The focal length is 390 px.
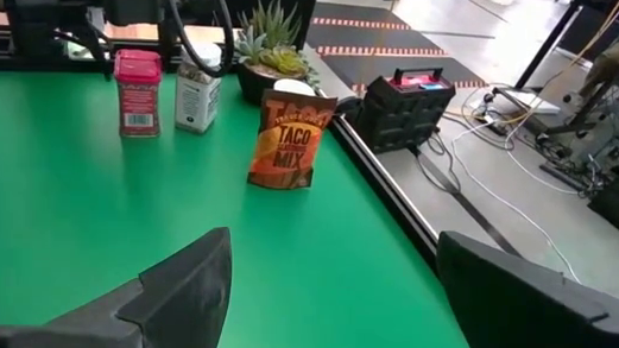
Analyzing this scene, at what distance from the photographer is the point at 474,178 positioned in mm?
2349

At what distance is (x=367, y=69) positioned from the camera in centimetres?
310.8

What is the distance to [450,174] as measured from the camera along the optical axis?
2308 mm

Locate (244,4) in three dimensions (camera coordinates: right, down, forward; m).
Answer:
(-0.377, -0.980, 2.230)

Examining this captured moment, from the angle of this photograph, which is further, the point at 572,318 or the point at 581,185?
the point at 581,185

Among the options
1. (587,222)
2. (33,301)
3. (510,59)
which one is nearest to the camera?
(33,301)

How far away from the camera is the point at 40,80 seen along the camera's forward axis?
0.497 metres

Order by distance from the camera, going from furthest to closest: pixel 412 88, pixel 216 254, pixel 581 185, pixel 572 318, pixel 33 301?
pixel 581 185 → pixel 412 88 → pixel 33 301 → pixel 216 254 → pixel 572 318

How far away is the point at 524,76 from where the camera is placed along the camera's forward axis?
11.029 feet

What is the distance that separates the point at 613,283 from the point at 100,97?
2439mm

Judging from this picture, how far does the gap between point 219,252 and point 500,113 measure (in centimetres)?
342.0

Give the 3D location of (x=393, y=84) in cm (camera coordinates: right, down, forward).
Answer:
(42.8, -45.3, 198.2)

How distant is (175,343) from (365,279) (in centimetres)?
34.9

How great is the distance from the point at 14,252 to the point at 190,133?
0.772 ft

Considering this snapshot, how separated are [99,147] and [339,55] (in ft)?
9.636

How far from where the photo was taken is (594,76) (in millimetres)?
2926

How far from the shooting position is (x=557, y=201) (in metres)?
2.428

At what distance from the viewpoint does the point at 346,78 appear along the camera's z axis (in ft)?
9.419

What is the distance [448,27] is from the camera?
14.766 ft

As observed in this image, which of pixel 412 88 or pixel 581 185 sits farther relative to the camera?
pixel 581 185

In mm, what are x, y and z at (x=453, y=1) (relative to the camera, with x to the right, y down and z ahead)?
(1935, -2322, 5252)

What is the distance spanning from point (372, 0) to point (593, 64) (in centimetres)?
254.1

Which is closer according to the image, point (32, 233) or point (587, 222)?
point (32, 233)
